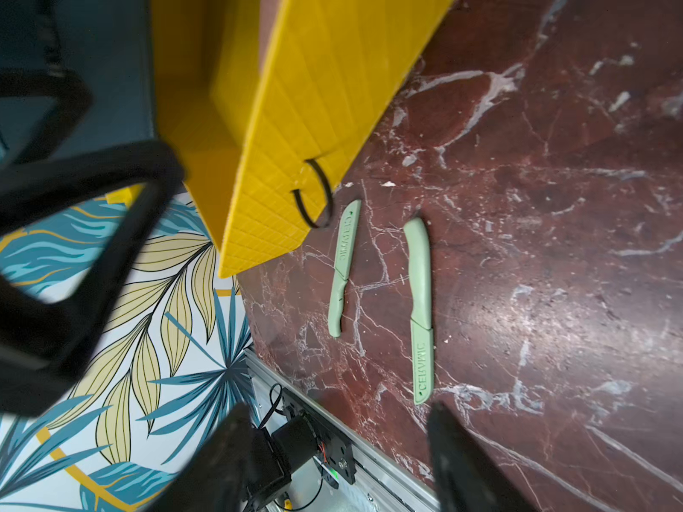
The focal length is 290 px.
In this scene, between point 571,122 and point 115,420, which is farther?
point 115,420

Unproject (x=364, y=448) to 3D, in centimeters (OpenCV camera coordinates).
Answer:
(3.0, 24.1, 39.1)

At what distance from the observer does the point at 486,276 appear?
0.658 ft

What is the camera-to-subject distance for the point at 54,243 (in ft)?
1.67

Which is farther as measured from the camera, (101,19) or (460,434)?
(101,19)

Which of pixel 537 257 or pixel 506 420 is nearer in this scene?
pixel 537 257

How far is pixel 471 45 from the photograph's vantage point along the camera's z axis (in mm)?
170

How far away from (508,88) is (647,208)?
8.7 centimetres

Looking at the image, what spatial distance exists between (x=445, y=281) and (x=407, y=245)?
0.04 meters

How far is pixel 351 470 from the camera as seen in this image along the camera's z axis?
0.42 metres

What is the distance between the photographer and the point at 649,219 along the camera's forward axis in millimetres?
135

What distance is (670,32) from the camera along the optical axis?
0.12m

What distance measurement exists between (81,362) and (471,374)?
0.24 metres

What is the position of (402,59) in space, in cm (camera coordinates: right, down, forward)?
(2.5, -7.5, 11.6)

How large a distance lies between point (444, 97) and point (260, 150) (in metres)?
0.14

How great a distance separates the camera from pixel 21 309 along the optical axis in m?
0.08

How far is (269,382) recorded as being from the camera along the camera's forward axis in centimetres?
64.0
